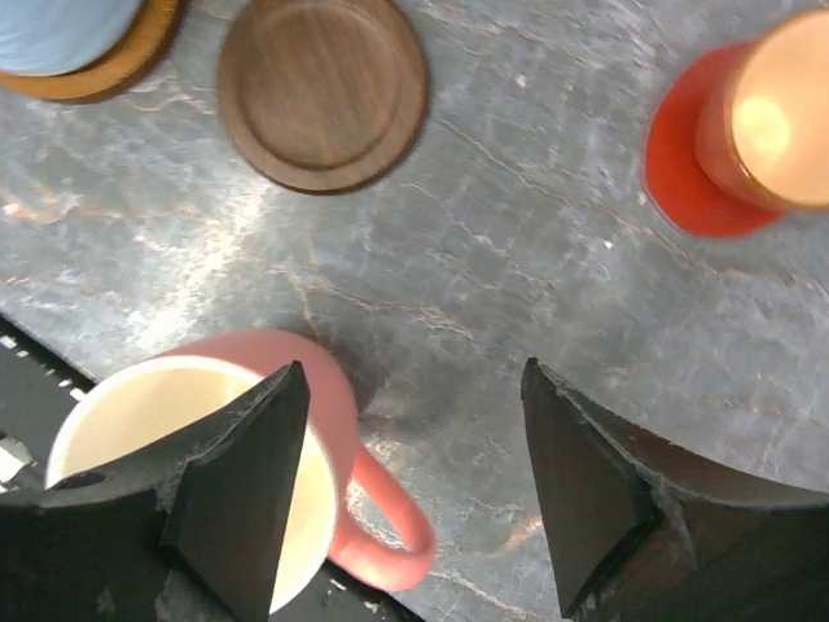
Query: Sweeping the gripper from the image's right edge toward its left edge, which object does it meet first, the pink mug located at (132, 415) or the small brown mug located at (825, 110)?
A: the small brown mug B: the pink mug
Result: A
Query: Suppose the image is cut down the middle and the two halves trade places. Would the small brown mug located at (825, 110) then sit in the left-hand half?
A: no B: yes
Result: B
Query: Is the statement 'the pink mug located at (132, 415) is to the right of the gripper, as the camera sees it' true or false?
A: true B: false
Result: B
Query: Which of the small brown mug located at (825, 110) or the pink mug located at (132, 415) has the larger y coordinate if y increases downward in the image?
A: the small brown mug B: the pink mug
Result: B
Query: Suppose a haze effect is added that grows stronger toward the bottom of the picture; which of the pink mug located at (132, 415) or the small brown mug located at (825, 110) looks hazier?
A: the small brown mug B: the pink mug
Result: B
